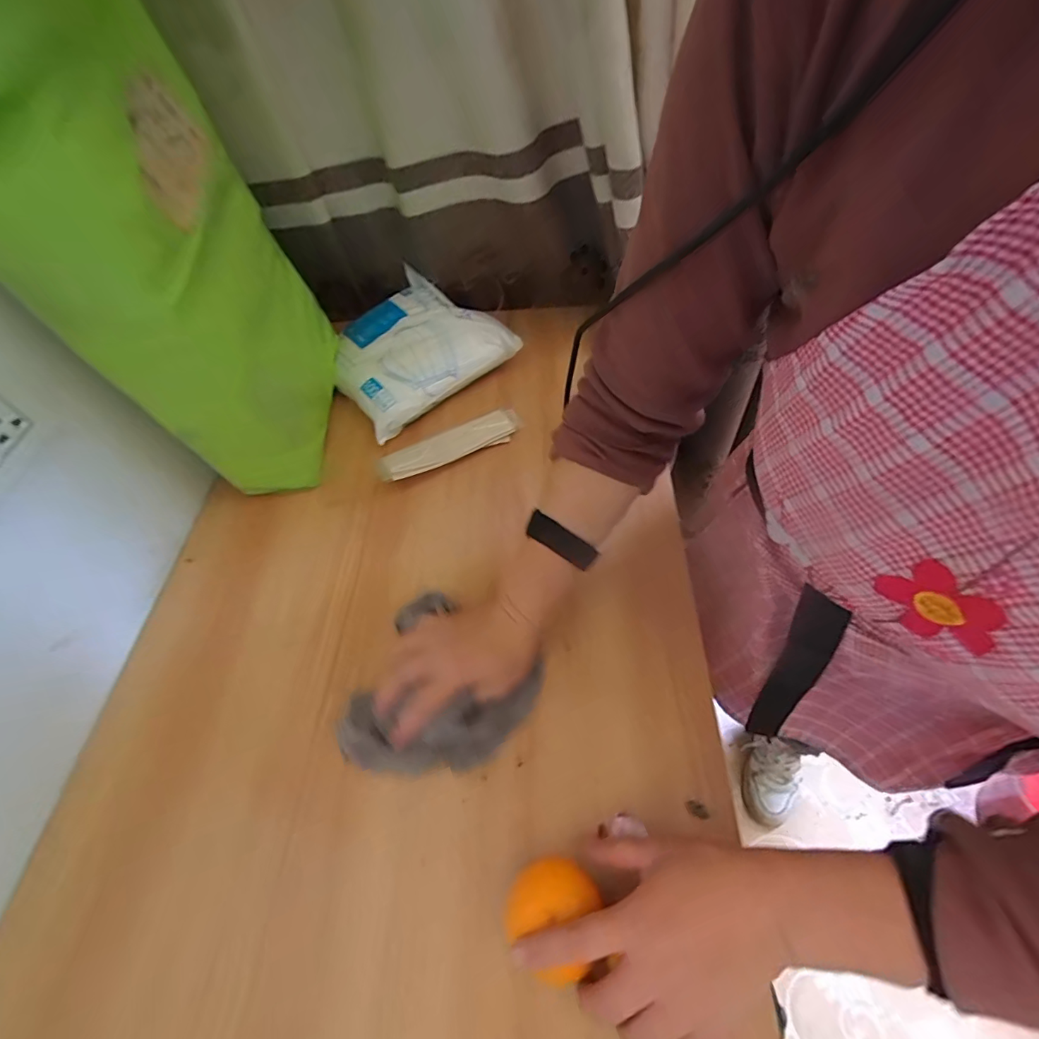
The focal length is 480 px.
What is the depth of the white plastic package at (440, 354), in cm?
71.5
